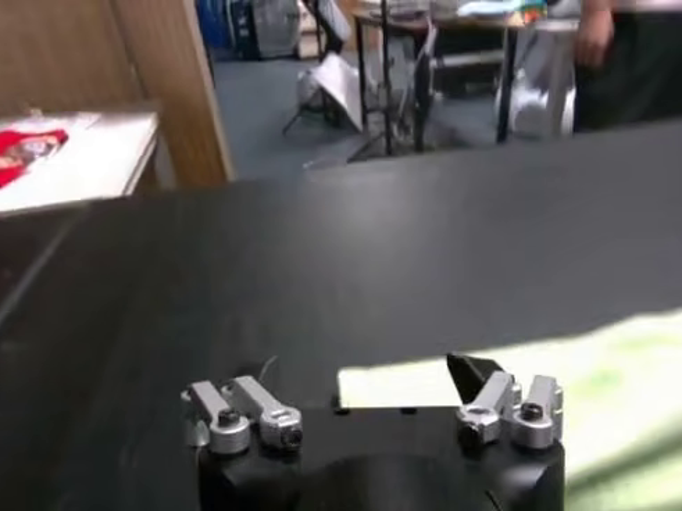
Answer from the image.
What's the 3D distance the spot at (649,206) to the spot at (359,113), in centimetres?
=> About 293.8 centimetres
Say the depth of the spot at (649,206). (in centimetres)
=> About 47.5 centimetres
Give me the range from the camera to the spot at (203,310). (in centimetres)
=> About 38.7 centimetres
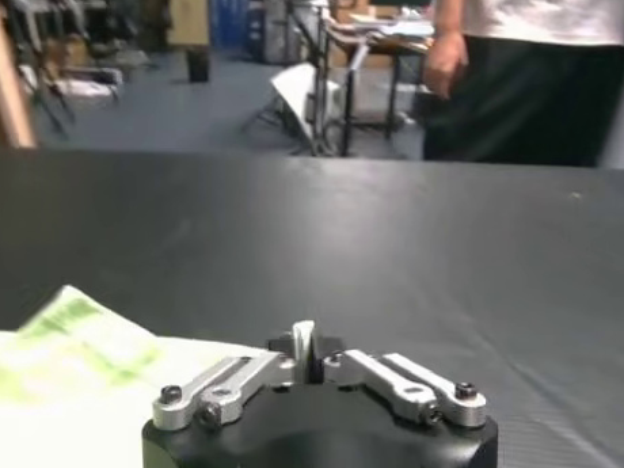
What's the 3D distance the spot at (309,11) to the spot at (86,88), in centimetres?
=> About 232.5 centimetres
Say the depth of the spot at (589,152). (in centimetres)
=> About 101.8 centimetres
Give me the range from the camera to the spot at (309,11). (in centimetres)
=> About 341.5 centimetres
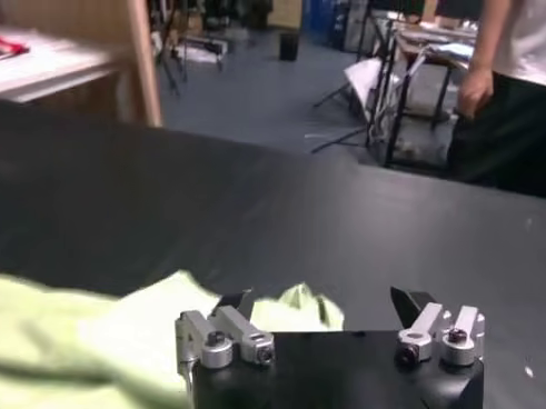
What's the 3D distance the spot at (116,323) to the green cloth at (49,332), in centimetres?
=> About 4.9 centimetres
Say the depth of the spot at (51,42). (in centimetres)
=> About 115.8 centimetres
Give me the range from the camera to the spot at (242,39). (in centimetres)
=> About 579.0 centimetres
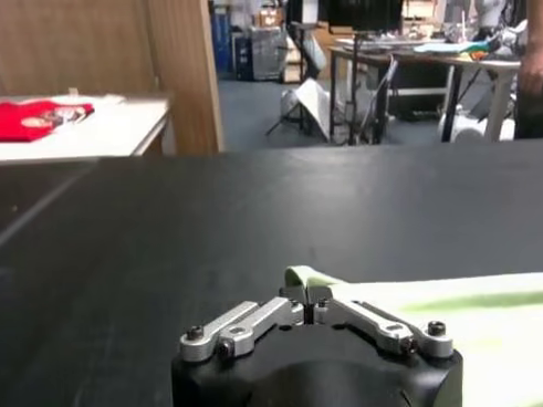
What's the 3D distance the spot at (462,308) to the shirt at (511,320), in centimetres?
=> About 3.1 centimetres
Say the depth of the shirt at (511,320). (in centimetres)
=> About 22.6 centimetres
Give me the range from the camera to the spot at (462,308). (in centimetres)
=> About 25.1 centimetres
